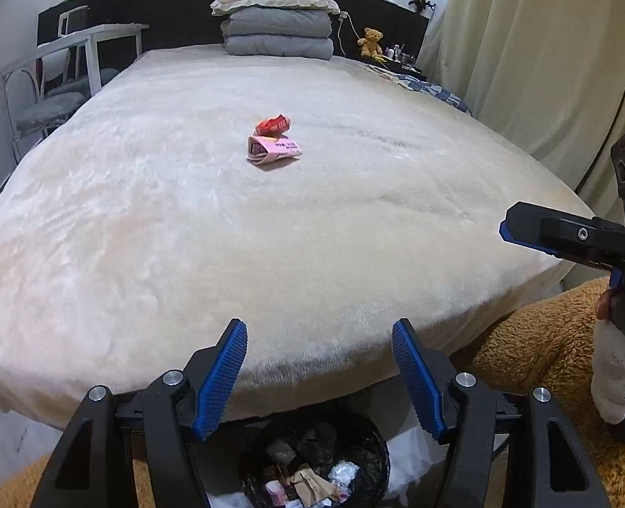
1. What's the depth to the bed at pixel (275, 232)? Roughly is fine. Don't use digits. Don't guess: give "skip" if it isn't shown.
Twenty-four centimetres.
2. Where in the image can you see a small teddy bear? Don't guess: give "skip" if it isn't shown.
(370, 42)
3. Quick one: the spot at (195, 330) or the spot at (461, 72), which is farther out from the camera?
The spot at (461, 72).
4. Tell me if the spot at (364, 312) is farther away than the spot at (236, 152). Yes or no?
No.
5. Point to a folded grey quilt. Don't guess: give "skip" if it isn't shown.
(279, 38)
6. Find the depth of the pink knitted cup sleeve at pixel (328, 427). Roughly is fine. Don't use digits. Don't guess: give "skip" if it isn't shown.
skip
